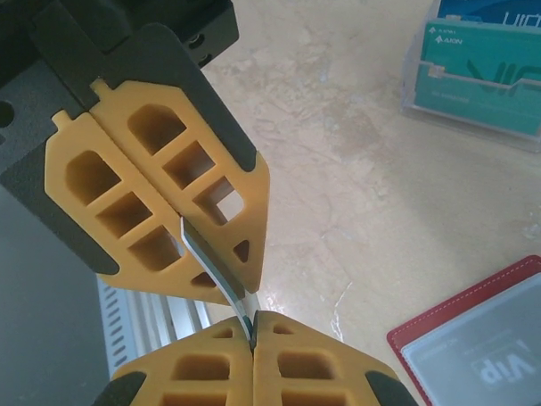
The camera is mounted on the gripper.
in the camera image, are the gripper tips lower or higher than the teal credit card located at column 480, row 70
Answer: Lower.
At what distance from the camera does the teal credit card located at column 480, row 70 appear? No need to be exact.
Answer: 240 millimeters.
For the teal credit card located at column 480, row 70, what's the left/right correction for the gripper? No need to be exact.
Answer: Right 153 millimeters.
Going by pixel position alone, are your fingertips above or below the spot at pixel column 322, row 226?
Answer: Below.
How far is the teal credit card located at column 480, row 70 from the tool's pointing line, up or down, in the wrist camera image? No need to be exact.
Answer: Up 47 millimeters.
